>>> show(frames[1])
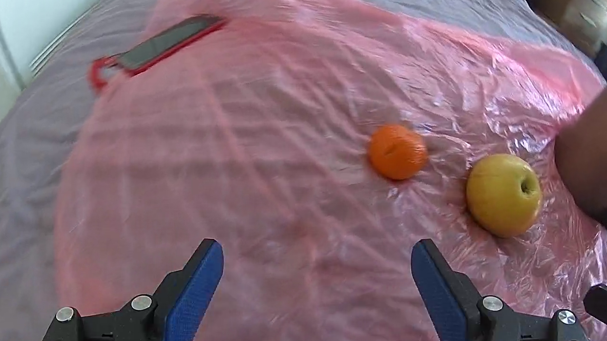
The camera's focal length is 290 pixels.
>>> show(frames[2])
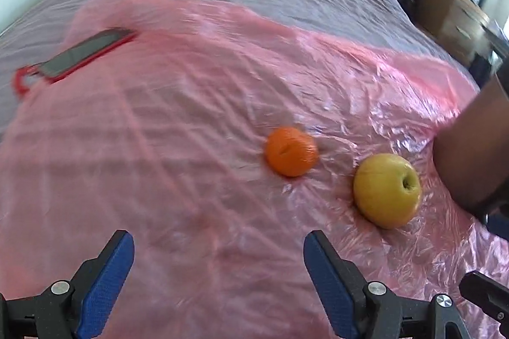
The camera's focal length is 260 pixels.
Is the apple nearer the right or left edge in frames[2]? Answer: right
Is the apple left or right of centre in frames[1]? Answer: right
